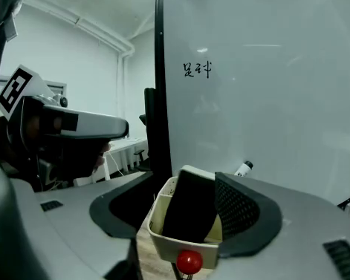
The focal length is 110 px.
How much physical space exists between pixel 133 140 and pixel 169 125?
236.8cm

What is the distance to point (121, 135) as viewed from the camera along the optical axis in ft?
0.427

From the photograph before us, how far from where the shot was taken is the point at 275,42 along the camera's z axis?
104mm

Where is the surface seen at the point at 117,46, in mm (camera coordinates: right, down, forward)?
(-1345, -2042, 1875)

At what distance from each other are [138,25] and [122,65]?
106.4 cm

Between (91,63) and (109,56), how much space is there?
528 mm

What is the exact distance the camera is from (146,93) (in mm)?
187

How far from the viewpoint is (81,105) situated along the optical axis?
169.0 centimetres

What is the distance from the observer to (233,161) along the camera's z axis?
0.174m

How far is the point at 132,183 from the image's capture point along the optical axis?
0.245 ft

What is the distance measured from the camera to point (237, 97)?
0.495 ft

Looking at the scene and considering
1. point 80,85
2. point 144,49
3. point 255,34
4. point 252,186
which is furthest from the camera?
point 144,49

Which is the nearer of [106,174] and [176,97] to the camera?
[176,97]

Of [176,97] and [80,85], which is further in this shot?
[80,85]

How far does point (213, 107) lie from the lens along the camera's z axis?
0.544 ft

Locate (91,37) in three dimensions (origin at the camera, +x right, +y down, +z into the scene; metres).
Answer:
(-1.807, -2.030, 1.469)

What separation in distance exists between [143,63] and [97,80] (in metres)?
1.106
